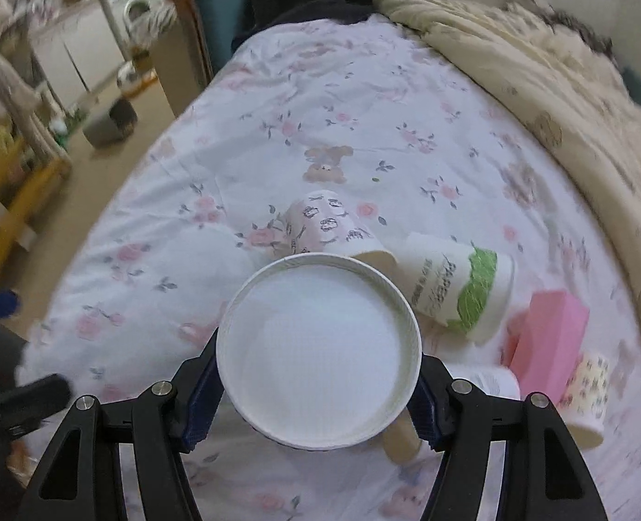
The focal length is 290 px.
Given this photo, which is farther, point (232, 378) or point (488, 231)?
point (488, 231)

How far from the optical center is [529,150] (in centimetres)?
30.7

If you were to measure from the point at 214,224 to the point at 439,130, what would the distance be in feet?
0.979

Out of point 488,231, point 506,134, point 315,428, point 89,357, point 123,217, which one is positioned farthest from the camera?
point 506,134

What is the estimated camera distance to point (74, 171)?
3.333 feet

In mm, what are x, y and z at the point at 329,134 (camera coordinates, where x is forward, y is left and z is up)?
(311, -11, 147)

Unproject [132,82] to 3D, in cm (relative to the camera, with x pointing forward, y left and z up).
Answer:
(121.7, 114.8, 109.8)

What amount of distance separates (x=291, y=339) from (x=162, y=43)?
864mm

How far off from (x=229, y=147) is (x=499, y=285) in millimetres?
287

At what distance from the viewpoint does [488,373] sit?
147 mm

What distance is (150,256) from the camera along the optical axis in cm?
23.1

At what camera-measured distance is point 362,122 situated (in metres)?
0.322

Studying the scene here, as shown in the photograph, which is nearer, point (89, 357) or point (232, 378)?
point (232, 378)

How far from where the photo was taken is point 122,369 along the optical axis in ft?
0.579

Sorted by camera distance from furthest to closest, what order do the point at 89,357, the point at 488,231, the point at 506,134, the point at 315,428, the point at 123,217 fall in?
the point at 506,134, the point at 488,231, the point at 123,217, the point at 89,357, the point at 315,428

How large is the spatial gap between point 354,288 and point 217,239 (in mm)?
193

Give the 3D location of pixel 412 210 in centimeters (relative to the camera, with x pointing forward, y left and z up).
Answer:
(26.4, -9.0, 4.8)

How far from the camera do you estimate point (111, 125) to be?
974mm

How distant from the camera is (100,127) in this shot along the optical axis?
3.162ft

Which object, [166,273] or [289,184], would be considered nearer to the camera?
[166,273]

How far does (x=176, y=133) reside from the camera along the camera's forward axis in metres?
0.292

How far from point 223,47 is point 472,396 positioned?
57.0 centimetres

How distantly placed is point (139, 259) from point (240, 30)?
1.540ft
